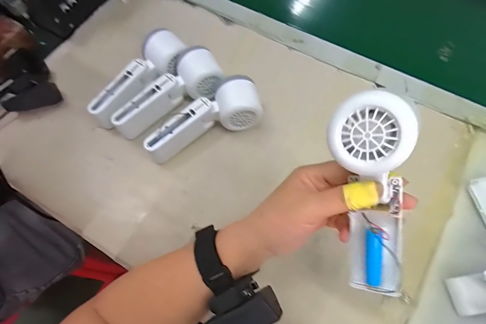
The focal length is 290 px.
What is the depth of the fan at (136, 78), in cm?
42.0
